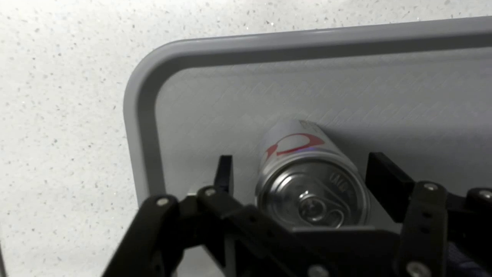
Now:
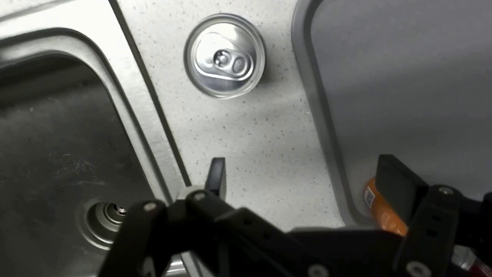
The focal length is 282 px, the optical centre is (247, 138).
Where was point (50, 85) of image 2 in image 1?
out of view
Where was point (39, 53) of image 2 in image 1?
out of view
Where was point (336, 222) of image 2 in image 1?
out of view
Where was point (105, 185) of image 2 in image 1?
out of view
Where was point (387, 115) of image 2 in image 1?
hidden
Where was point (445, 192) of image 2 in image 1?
on the gripper
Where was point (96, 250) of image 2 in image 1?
out of view
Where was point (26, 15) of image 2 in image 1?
out of view
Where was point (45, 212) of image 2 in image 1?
out of view
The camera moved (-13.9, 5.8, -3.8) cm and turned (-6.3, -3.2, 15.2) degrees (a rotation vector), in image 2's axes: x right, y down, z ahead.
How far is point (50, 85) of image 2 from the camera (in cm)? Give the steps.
Same point in image 1: out of view, so can't triangulate
Estimated depth ≈ 39.7 cm
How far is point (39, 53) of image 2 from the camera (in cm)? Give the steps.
Same point in image 1: out of view, so can't triangulate
Estimated depth ≈ 29.1 cm
